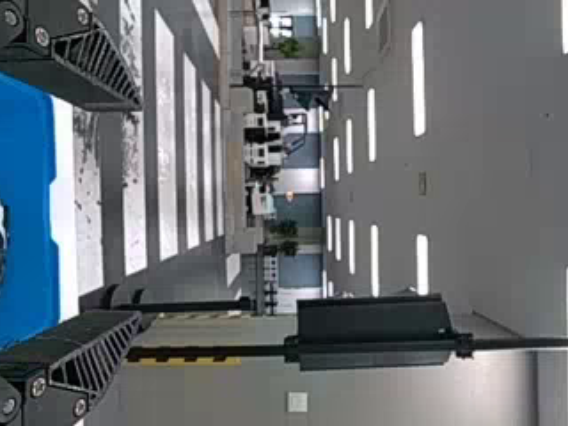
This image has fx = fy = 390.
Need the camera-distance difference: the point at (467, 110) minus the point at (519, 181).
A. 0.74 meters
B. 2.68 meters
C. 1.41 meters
A. 0.74 meters
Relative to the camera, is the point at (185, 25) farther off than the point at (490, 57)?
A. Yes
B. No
A. Yes
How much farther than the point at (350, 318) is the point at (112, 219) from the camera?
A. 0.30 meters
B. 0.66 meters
B. 0.66 meters
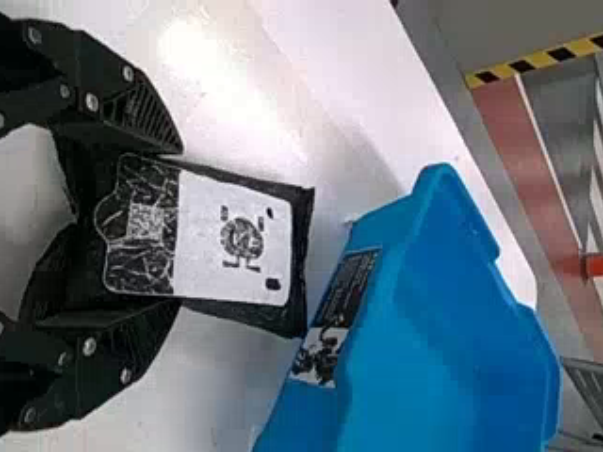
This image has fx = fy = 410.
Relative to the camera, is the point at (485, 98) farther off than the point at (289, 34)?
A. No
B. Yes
B. Yes
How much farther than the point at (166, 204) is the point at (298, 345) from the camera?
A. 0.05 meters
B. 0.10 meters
B. 0.10 meters
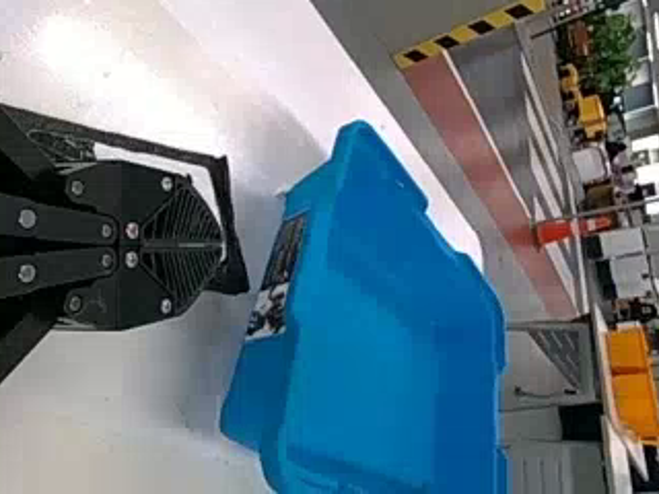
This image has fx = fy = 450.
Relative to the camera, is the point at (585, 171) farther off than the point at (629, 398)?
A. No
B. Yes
B. Yes
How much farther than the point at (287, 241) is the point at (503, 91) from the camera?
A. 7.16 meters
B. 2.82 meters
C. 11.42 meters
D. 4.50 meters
D. 4.50 meters
